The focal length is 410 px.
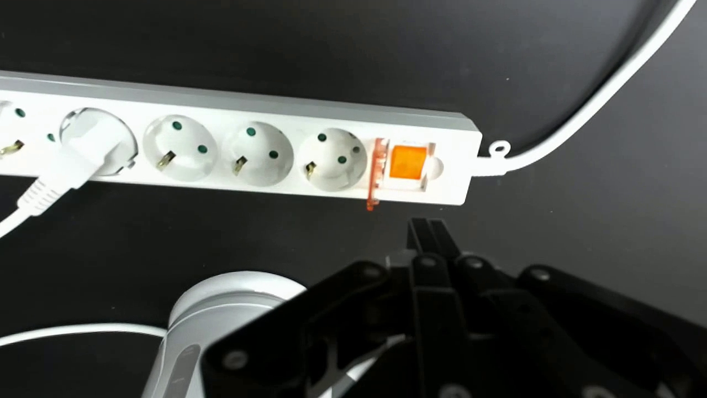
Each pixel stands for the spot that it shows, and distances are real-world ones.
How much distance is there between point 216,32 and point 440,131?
0.459ft

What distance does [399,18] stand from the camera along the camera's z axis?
0.770 ft

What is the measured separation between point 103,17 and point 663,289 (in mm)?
465

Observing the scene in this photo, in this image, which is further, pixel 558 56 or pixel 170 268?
pixel 170 268

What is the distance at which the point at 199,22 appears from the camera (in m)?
0.23

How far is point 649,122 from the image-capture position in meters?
0.28

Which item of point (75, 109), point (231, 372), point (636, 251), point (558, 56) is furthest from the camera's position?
point (636, 251)

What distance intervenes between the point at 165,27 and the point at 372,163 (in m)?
0.14

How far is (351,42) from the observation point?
0.24 m

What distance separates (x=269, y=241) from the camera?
0.995 ft

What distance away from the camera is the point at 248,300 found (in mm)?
295

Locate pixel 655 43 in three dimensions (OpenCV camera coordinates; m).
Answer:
(0.180, -0.095, 0.243)

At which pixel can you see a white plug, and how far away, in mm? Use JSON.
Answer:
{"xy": [94, 142], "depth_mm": 207}

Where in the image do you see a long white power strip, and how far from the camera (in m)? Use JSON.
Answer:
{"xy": [287, 113], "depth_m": 0.221}

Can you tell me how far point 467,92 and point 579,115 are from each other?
78 millimetres

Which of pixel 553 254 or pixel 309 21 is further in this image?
pixel 553 254

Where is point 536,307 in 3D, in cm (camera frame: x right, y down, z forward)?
(4.3, 2.6, 9.8)

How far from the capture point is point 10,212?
0.912 feet

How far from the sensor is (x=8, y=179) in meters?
0.27

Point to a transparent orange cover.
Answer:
(375, 174)
